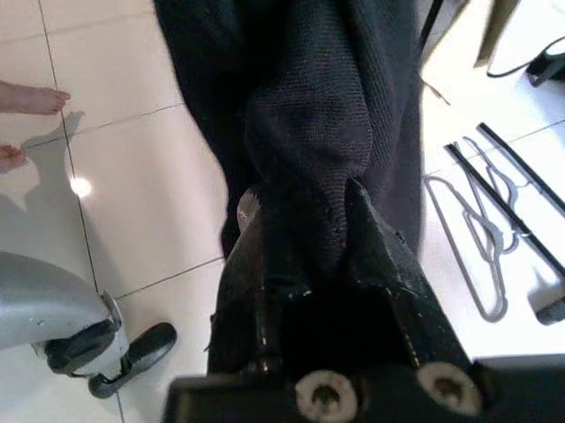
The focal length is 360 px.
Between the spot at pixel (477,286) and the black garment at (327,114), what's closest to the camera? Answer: The black garment at (327,114)
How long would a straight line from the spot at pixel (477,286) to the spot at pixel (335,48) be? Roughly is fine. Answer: 0.92 m
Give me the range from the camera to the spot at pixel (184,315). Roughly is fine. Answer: 0.80 m
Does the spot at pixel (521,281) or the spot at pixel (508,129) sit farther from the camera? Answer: The spot at pixel (508,129)
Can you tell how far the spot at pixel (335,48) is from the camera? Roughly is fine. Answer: 0.07 m
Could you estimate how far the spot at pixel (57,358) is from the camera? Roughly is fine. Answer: 0.42 m
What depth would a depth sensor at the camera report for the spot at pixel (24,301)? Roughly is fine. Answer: 0.32 m
